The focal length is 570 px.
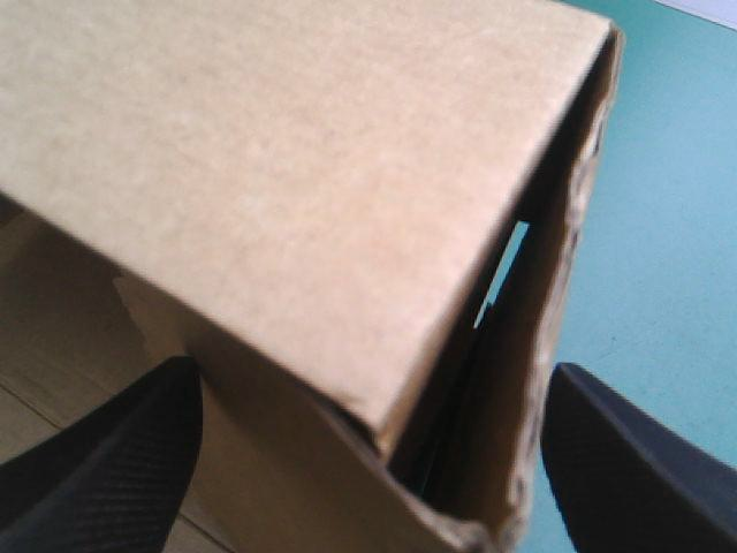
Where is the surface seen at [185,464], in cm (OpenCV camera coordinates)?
(-3.6, 4.2, 11.3)

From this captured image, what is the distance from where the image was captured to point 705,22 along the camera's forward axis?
423 millimetres

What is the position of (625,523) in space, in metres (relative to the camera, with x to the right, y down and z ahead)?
(0.040, 0.042, 0.088)

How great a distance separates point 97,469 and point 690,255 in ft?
0.997

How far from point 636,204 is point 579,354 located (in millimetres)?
106

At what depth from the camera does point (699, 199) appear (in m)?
0.323

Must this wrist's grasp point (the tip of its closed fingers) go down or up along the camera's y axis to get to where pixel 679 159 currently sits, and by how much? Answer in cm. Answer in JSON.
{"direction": "up", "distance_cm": 8.6}

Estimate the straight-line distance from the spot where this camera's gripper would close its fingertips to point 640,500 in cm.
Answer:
5.5

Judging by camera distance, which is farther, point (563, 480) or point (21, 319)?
point (21, 319)

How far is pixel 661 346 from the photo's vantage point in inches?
10.60

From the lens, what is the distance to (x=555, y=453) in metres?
0.114

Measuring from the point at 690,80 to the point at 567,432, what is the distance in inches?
14.29

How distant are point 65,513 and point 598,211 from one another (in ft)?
0.994

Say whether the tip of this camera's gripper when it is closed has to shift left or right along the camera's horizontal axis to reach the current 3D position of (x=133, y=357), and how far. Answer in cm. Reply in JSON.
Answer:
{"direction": "left", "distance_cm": 10.9}

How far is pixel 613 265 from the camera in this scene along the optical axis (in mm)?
296

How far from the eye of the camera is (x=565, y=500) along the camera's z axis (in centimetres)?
11.0

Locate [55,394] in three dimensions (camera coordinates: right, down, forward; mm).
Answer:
(-137, 64, 253)

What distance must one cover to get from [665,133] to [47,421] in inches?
14.55

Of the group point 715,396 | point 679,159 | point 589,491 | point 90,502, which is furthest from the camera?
point 679,159

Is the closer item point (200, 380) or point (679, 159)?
point (200, 380)

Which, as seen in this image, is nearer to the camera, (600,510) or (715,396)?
(600,510)

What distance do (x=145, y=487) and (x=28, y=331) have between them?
0.215m

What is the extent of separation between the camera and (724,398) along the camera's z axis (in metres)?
0.254

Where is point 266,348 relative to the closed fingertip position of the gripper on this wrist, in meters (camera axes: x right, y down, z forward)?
(-0.015, -0.019, -0.044)

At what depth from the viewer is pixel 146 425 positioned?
0.094 metres

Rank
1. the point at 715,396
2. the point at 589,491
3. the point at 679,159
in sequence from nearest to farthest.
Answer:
1. the point at 589,491
2. the point at 715,396
3. the point at 679,159

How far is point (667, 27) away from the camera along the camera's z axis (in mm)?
421
